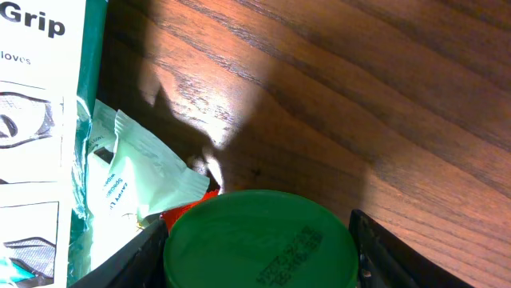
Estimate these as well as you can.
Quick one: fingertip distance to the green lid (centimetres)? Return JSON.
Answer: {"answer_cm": 1.2}
